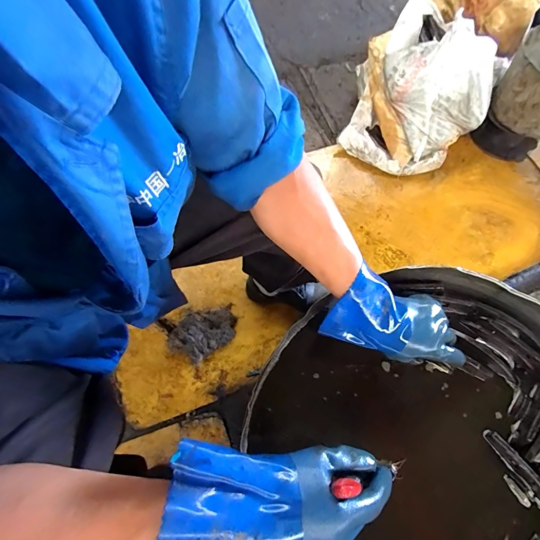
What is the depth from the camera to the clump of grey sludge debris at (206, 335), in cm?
86.5
